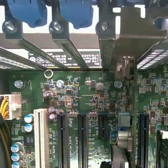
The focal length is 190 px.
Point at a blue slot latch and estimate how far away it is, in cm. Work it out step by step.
Pixel: (76, 8)
Edges: (60, 11), (92, 7)
Apparent size = √((92 - 60)² + (11 - 7)²) = 32 px
True size ≈ 1.2 cm
Depth = focal length × true size / apparent size = 190 × 1.2 / 32 = 7.1 cm
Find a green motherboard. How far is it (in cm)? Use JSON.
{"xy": [85, 95], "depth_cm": 19.2}
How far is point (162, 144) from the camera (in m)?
0.185
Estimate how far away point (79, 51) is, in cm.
11.4
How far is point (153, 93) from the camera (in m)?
0.193
